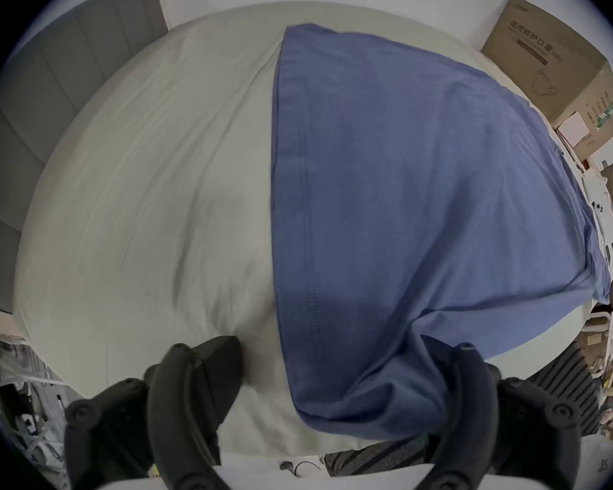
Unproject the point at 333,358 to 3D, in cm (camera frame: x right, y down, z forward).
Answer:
(1.6, 7.0, 11.4)

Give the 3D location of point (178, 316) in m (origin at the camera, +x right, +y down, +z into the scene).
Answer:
(-0.073, 0.039, 0.097)

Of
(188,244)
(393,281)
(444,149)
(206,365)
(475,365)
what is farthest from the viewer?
(444,149)

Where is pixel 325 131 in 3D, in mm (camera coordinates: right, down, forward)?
(16, -102, 165)

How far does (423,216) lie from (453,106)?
0.214 meters

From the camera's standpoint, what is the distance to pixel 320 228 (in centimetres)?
14.3

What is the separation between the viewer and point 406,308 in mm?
129

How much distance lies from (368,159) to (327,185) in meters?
0.045

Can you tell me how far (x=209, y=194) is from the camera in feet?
0.394

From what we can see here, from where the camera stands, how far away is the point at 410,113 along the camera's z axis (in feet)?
0.601

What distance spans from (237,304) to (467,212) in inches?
7.73

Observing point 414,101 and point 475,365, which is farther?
point 414,101

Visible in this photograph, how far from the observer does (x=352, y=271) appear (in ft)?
0.449

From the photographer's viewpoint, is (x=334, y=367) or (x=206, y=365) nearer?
(x=206, y=365)

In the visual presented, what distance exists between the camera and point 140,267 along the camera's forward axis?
10.5cm

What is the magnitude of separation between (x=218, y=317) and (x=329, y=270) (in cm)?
7.4

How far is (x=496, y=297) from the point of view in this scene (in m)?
0.129

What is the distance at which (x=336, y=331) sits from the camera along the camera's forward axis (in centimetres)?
11.6

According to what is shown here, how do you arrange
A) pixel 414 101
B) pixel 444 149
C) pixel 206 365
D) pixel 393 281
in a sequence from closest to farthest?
pixel 206 365 < pixel 393 281 < pixel 444 149 < pixel 414 101

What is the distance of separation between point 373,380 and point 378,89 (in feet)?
0.975

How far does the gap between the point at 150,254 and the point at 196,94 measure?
0.570 ft

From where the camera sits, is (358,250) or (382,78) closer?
(358,250)

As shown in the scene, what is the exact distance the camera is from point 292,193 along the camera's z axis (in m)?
0.139
